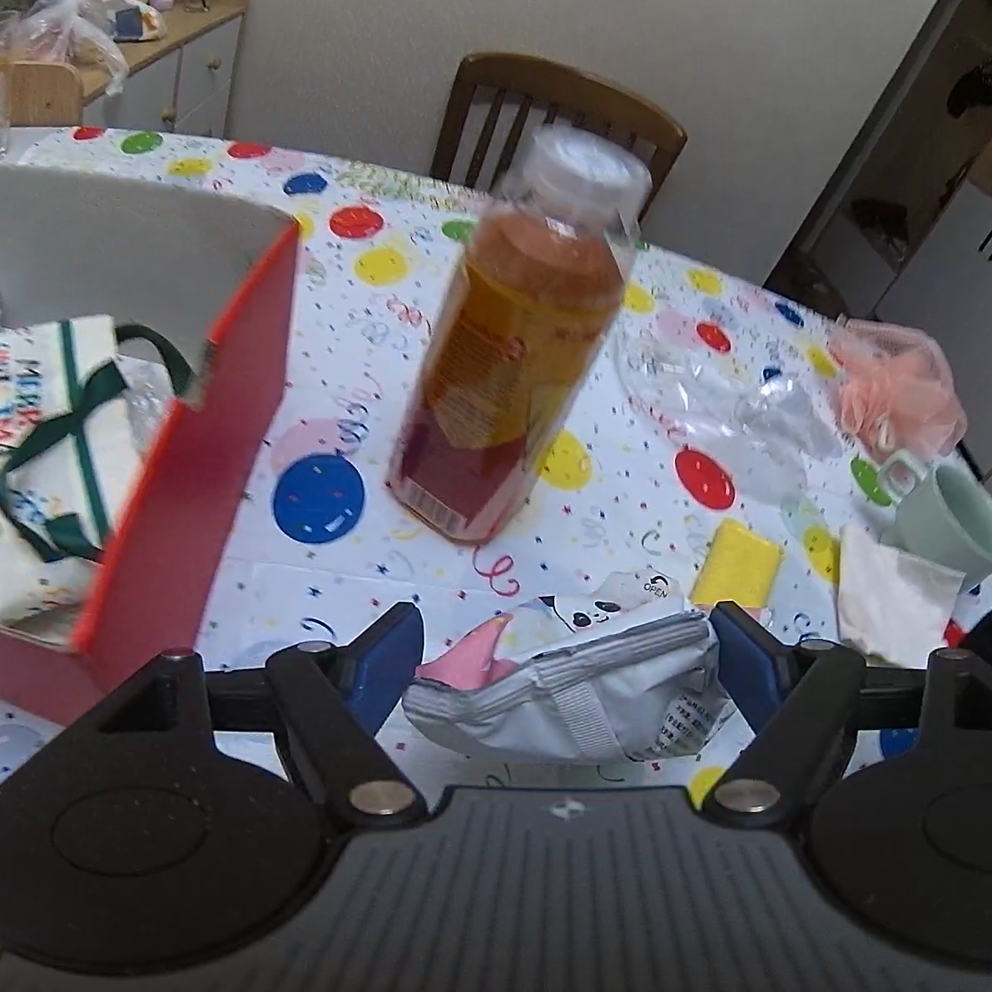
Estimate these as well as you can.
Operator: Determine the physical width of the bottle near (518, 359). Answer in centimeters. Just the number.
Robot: 6.0
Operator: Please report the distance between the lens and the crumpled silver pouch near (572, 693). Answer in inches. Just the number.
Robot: 4.8
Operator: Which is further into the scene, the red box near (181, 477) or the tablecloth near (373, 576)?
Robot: tablecloth
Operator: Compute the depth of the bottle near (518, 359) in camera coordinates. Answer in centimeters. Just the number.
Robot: 21.6
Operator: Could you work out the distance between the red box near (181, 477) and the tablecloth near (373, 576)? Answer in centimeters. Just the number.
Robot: 11.0
